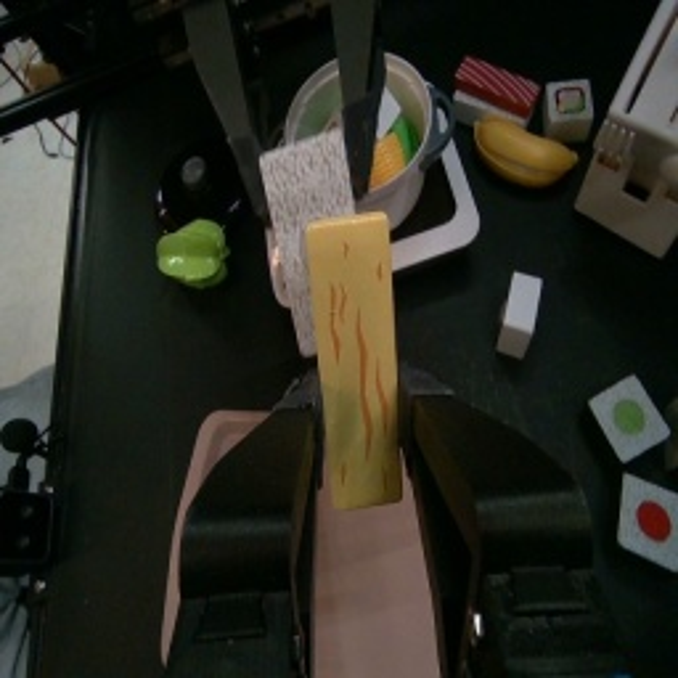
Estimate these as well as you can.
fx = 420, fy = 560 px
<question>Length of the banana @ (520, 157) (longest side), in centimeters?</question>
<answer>It's 8.3 cm long.</answer>
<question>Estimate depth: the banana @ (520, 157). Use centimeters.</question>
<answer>Close to 37.9 cm.</answer>
